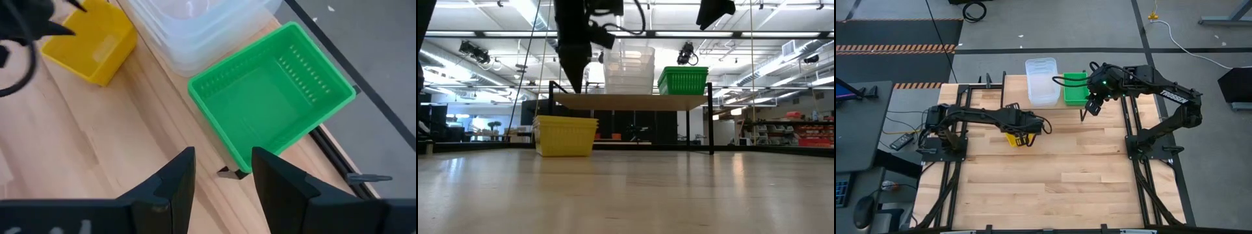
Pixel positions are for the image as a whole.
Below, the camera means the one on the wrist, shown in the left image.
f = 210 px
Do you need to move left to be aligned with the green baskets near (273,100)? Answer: Nope.
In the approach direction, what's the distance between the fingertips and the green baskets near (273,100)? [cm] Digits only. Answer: 17.3
